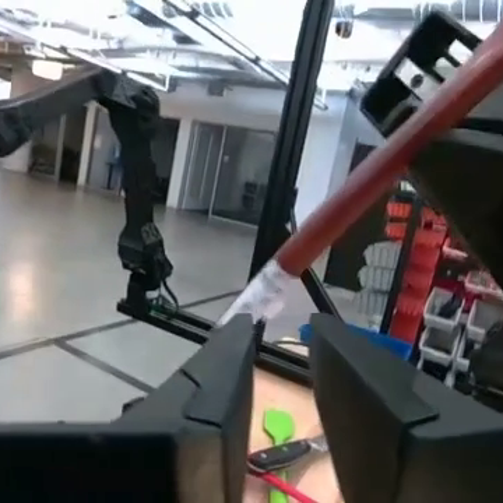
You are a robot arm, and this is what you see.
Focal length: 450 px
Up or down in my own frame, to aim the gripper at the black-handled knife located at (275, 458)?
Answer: down
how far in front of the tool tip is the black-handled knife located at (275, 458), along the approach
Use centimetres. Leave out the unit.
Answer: 25.3
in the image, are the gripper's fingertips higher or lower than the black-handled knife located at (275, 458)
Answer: higher
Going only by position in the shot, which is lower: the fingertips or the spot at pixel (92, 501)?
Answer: the spot at pixel (92, 501)
